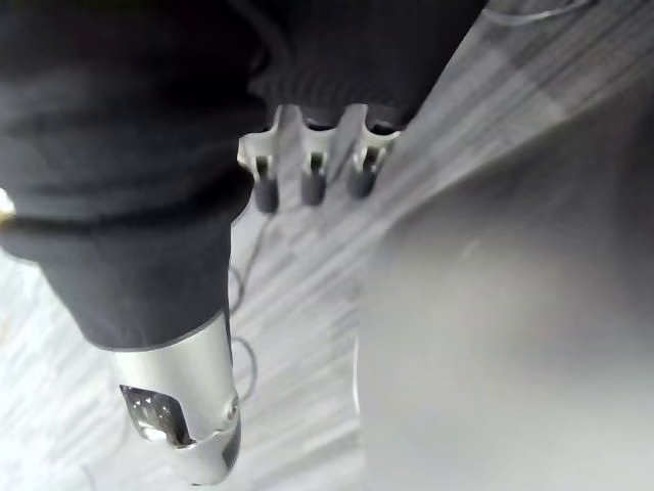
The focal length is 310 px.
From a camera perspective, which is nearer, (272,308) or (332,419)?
(332,419)

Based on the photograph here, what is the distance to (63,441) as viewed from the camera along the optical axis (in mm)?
1304

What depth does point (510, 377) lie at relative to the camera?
0.141 meters

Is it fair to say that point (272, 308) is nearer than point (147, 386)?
No

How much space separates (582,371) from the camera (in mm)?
126

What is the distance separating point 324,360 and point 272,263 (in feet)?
0.939

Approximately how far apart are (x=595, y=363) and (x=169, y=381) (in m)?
0.156

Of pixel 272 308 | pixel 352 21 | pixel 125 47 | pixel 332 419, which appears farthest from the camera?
pixel 272 308

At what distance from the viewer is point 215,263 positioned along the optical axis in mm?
61

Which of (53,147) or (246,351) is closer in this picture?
(53,147)

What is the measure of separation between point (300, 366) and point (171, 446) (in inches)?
27.61

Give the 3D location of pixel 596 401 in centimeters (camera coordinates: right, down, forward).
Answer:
(10.9, 5.8, 12.0)

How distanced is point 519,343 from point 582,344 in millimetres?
23

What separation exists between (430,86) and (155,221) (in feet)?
0.246

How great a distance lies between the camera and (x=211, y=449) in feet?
0.244

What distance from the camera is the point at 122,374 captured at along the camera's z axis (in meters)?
0.062

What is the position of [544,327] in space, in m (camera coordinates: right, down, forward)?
(0.101, 0.033, 0.139)

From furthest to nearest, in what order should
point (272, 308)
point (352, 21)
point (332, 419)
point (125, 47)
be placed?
point (272, 308) > point (332, 419) > point (352, 21) > point (125, 47)

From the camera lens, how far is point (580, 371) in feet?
0.413

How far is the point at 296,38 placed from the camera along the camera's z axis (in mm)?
55

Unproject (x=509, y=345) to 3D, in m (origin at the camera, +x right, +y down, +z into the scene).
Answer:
(0.089, 0.043, 0.145)

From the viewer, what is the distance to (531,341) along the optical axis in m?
0.140

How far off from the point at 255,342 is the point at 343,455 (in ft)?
1.109
